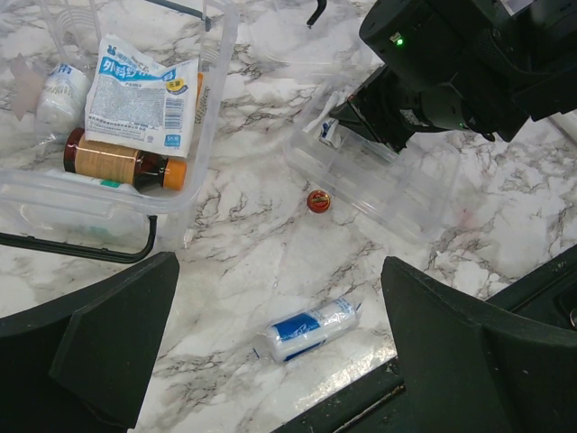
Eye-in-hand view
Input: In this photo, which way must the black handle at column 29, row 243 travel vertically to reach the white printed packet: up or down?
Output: up
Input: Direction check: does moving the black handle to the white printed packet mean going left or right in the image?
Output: right
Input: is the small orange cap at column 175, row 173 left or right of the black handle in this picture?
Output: right
